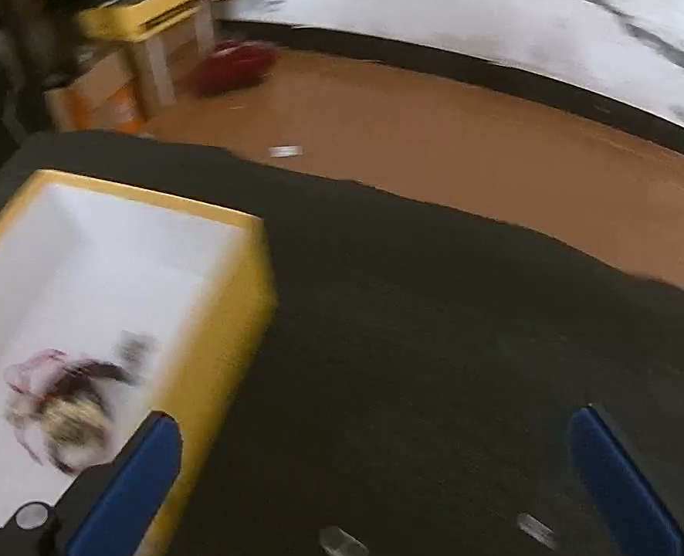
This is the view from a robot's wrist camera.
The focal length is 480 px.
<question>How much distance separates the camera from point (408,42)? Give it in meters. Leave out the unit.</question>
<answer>1.446</answer>
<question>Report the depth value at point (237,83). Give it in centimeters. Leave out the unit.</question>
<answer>144.4</answer>
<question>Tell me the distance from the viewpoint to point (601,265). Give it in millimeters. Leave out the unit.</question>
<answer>460</answer>
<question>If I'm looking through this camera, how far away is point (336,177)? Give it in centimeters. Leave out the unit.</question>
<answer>119.8</answer>
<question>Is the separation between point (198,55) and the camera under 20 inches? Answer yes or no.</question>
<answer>no</answer>
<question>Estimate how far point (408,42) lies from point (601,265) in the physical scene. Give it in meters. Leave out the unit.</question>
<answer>1.258</answer>
